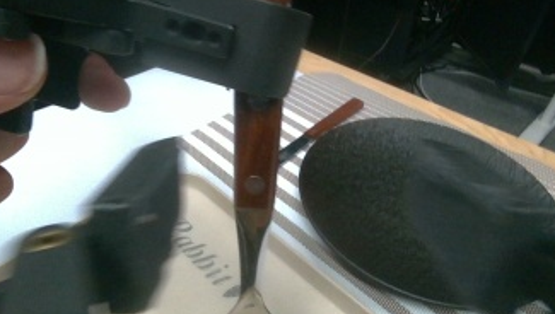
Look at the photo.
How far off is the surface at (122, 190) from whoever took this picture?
3.3 in.
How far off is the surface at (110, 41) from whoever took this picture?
2.7 in.
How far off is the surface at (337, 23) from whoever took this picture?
57.8 in.
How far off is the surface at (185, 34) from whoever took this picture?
2.8 in.
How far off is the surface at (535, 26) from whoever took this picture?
54.0 in.
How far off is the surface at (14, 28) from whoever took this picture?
2.3 in.
